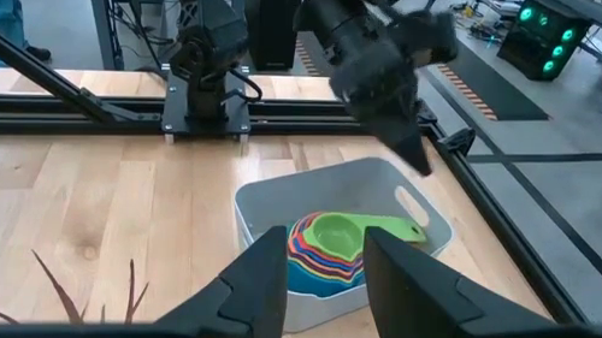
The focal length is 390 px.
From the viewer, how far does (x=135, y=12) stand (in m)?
2.66

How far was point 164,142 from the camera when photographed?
0.55m

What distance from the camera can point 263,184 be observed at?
0.40 meters

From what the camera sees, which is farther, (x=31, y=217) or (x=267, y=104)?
(x=267, y=104)

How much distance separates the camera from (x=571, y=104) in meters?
2.84

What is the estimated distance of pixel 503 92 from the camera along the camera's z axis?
2.82 metres

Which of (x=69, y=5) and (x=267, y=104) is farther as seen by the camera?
(x=69, y=5)

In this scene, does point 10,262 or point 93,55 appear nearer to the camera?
point 10,262

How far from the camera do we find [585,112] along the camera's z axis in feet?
9.11

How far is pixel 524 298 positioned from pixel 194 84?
18.99 inches

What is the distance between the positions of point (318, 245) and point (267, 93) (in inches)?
15.79

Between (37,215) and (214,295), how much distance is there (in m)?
0.46

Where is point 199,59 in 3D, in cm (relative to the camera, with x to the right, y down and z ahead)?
(-13.1, -14.0, 50.3)

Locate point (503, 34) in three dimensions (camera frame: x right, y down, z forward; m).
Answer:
(1.827, -1.214, 3.608)

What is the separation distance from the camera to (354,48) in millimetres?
359

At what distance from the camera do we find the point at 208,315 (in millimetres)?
60

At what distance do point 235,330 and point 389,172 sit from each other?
16.46 inches
